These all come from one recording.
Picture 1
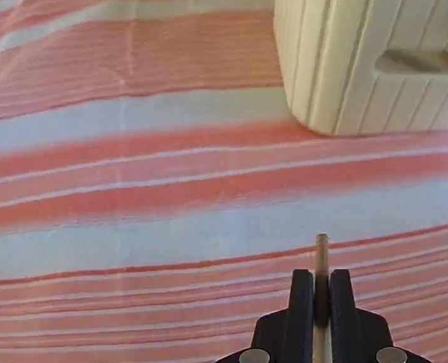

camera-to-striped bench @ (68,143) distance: 22.3cm
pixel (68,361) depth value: 16.1cm
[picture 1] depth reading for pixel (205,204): 19.7cm
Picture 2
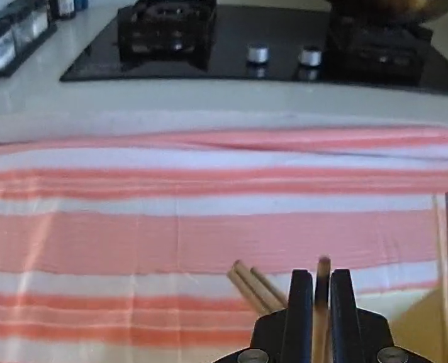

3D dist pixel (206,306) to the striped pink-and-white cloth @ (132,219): 14.1cm
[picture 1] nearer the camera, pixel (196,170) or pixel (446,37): Pixel (446,37)
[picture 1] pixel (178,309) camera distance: 17.1cm
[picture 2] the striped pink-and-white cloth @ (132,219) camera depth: 43.7cm
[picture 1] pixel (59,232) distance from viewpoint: 19.5cm
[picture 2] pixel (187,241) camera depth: 41.3cm
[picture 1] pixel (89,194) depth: 20.4cm
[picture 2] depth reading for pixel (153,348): 32.0cm
